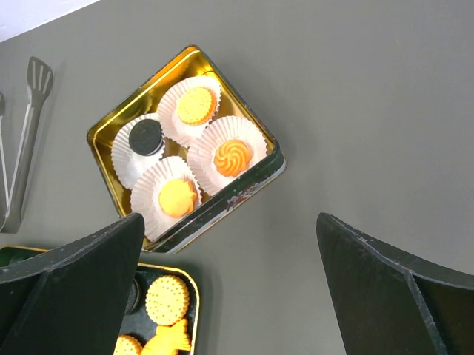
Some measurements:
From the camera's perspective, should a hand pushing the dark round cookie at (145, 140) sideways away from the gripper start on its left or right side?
Right.

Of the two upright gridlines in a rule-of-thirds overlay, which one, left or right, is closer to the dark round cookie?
Left.

